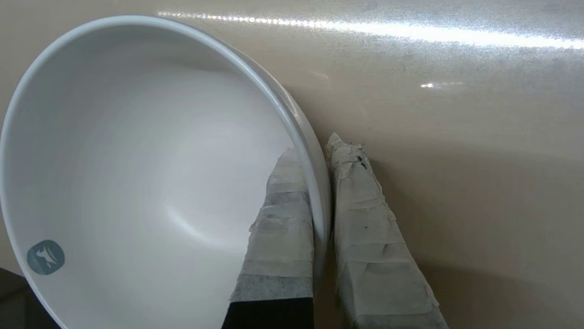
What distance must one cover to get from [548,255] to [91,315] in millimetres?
164

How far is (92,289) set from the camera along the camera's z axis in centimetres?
14.7

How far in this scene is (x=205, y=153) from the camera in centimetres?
16.3

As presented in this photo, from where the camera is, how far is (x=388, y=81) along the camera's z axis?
12.6cm

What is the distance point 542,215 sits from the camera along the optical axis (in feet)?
0.378

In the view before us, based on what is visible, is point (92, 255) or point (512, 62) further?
point (92, 255)

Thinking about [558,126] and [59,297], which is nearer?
[558,126]

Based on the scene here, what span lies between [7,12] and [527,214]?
239 mm

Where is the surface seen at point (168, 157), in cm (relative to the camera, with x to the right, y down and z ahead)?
(-5.5, -0.3, 16.4)

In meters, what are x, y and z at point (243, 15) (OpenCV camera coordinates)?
(-0.018, -0.056, 0.139)

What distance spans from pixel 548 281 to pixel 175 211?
146mm

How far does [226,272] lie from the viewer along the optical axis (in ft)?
0.531

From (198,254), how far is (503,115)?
5.16 inches

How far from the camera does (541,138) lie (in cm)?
11.3

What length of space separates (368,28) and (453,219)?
0.071 meters

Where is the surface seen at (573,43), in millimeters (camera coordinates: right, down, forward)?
(81, -35, 107)

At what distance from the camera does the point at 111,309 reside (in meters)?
0.146

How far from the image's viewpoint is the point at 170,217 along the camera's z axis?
0.553 feet

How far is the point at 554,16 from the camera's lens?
0.355 feet

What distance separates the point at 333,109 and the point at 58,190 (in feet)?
0.369

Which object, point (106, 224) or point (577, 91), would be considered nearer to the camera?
point (577, 91)
